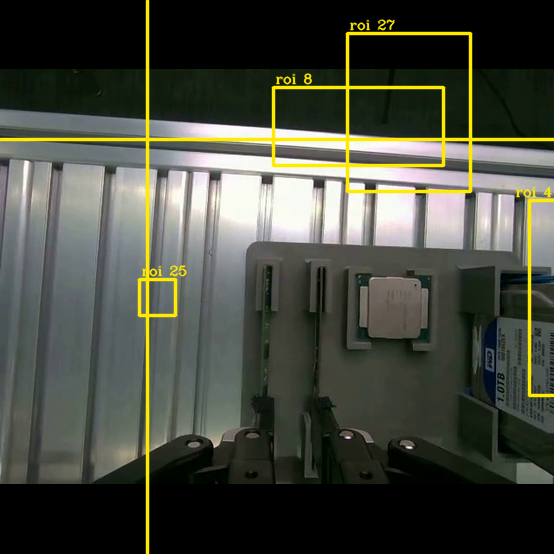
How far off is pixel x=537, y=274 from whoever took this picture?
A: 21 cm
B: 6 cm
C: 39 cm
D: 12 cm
A
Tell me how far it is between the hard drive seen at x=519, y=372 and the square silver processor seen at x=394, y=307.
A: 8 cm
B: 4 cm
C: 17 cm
A
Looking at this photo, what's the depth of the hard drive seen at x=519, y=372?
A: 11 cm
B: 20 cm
B
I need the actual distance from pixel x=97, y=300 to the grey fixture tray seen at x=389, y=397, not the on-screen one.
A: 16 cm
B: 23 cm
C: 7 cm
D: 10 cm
B
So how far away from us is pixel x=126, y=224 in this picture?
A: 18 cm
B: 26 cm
B
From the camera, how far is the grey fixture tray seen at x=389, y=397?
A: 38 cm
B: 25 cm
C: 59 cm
B
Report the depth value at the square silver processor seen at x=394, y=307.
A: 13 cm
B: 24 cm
B
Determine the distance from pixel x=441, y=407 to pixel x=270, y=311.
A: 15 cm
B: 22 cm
A
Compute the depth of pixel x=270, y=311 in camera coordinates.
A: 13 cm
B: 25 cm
B
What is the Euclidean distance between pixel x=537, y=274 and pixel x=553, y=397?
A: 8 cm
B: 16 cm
A
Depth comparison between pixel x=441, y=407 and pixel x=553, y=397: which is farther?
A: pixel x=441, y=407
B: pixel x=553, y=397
A
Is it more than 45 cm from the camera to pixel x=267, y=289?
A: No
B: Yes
A
